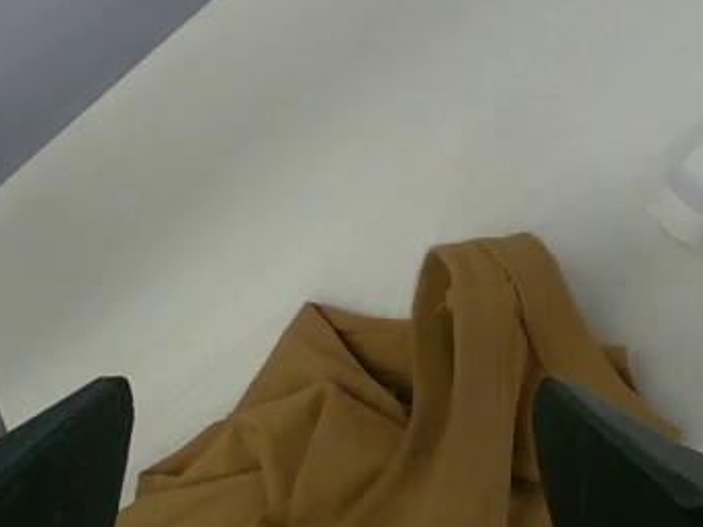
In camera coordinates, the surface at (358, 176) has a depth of 41 cm.
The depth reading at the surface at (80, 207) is 48 cm.
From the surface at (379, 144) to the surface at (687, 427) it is 20 cm.
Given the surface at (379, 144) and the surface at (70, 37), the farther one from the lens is the surface at (70, 37).
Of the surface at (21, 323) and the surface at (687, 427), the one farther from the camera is the surface at (21, 323).
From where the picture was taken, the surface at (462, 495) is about 29 cm away.
